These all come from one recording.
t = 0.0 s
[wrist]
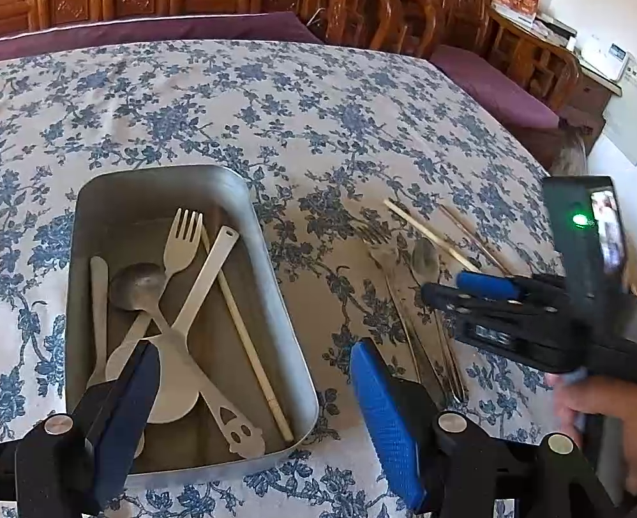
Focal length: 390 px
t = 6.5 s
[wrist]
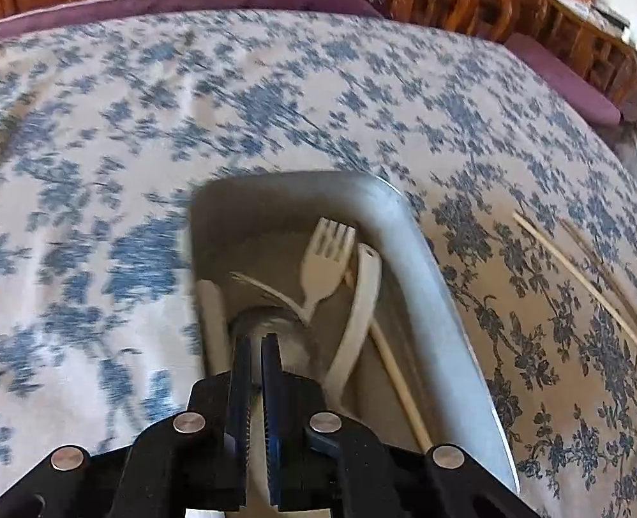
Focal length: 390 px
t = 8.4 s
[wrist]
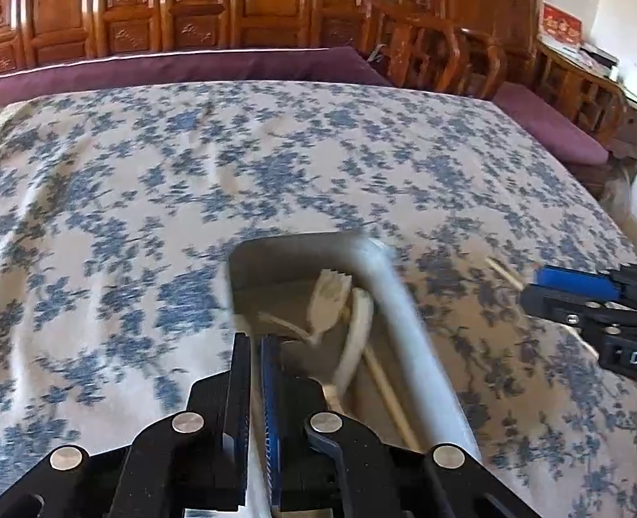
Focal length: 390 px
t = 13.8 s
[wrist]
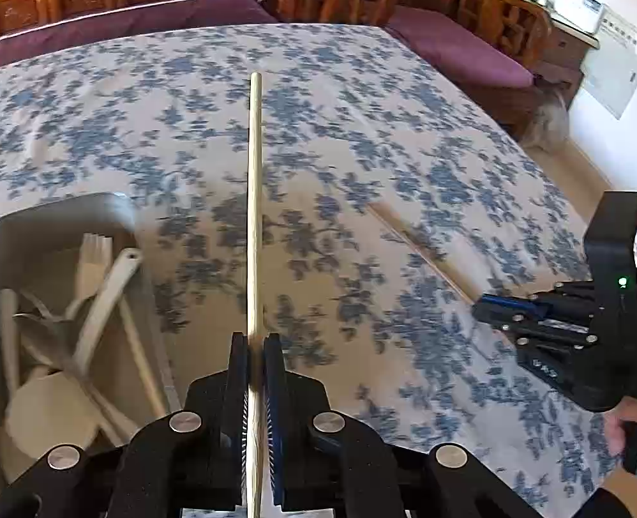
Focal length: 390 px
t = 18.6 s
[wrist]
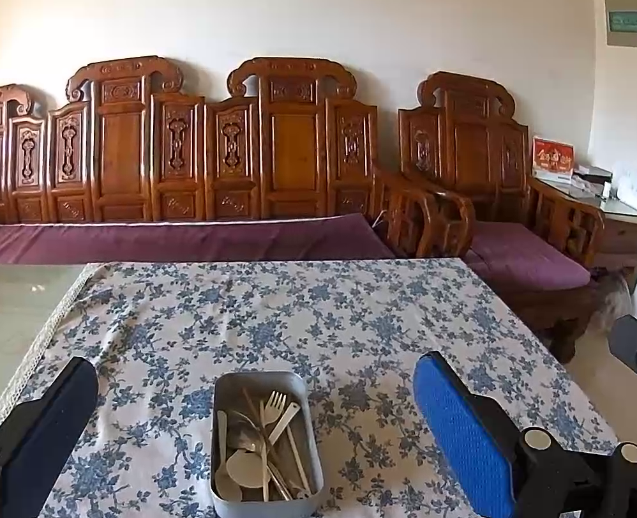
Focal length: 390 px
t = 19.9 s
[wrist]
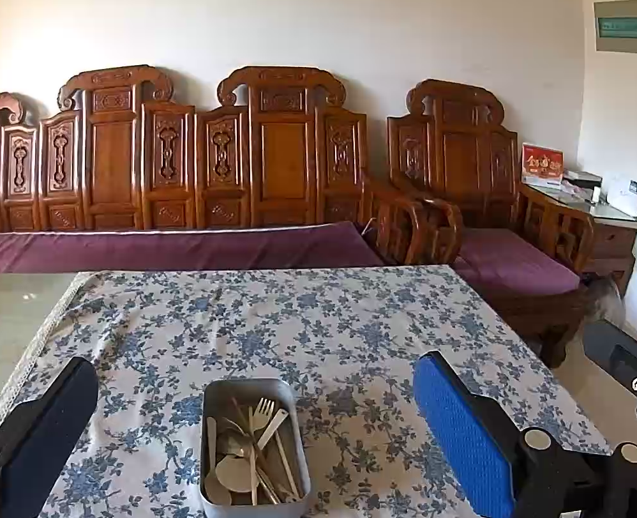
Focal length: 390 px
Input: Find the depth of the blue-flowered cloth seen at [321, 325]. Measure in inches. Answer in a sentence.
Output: Its depth is about 30.7 in.
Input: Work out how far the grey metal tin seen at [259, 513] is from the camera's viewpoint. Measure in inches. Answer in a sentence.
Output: Its depth is about 14.2 in.
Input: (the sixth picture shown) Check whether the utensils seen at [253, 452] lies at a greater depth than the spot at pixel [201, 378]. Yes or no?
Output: No
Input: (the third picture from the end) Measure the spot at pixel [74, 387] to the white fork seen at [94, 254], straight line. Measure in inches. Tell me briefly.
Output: Roughly 4.1 in in a straight line.
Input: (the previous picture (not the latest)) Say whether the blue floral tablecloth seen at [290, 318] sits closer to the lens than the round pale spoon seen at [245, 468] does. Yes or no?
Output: No
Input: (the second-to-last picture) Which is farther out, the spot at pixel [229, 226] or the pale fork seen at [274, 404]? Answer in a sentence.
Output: The spot at pixel [229, 226] is further away.
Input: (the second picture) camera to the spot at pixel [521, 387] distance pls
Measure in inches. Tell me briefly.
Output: Somewhere near 8.8 in.
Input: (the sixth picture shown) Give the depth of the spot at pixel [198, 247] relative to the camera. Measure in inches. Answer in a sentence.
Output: It's about 52.9 in away.
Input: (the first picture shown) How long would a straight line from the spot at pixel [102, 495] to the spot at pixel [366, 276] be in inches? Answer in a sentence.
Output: That's roughly 10.7 in.
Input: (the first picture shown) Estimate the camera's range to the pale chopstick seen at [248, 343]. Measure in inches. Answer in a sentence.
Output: That's 9.8 in.
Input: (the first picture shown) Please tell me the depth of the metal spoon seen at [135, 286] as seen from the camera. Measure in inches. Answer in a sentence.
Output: The camera is 10.0 in from the metal spoon seen at [135, 286].
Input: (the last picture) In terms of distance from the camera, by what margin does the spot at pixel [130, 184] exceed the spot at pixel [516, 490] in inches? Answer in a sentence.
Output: It's 54.5 in farther away.
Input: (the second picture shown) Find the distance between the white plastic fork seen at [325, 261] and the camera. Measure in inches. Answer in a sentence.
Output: That's 9.4 in.
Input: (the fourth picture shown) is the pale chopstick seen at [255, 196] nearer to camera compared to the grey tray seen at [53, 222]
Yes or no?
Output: Yes
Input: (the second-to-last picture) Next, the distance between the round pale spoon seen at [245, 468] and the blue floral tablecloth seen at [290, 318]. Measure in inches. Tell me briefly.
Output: Estimated: 14.5 in.
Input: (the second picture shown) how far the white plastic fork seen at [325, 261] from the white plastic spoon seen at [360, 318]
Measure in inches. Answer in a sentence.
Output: That's roughly 1.9 in.
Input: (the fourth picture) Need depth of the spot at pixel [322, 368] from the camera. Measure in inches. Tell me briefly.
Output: About 10.3 in.
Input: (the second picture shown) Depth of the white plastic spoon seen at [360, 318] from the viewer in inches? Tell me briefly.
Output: 8.2 in from the camera.
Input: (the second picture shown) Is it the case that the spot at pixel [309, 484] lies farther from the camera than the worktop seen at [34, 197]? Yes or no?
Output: No
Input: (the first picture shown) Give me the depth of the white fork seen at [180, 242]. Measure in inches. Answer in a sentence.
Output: Its depth is about 11.2 in.
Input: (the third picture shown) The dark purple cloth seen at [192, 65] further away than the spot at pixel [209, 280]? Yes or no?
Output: Yes
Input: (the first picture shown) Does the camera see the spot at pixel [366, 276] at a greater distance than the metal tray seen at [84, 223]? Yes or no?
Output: Yes
